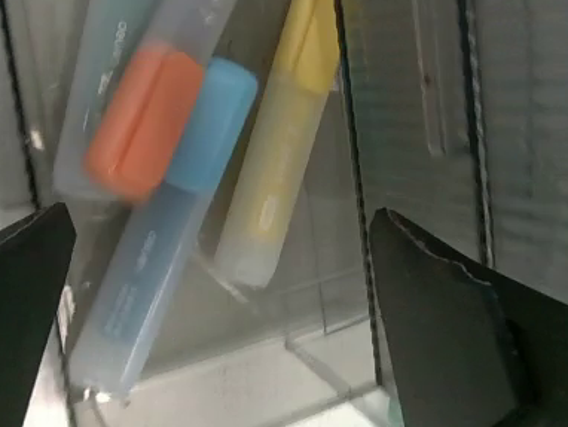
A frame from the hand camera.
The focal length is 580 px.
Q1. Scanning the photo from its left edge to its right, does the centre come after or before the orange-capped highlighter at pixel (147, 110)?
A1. After

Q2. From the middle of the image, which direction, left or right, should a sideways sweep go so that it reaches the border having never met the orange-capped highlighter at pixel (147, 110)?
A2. Right

